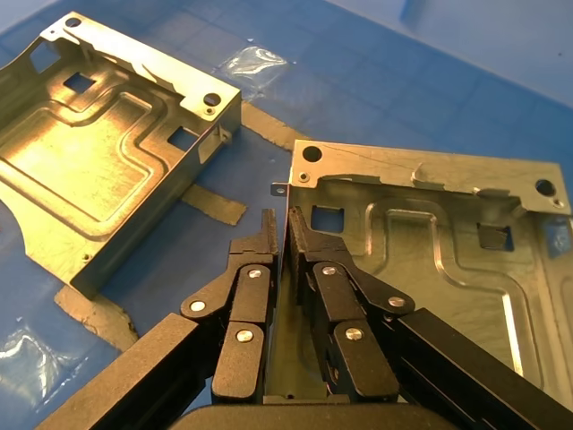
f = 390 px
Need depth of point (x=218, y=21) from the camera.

Point (x=218, y=21) sits 33.5 cm from the camera.

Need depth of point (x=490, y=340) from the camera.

The z-distance from the camera to point (x=490, y=340) is 16.2 cm.

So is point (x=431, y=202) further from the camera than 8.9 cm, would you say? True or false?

True.

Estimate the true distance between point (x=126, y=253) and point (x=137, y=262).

The direct distance between point (x=126, y=253) and point (x=137, y=262) works out to 0.8 cm.

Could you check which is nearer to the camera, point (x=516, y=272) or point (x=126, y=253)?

From the camera's viewpoint, the closer of point (x=516, y=272) and point (x=126, y=253) is point (x=516, y=272).

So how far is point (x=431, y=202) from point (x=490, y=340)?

A string stretched from point (x=431, y=202) to point (x=490, y=340) would measure 6.4 cm.

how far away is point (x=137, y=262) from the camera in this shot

Relative to the camera, point (x=137, y=262) sits at a depth of 22.2 cm.

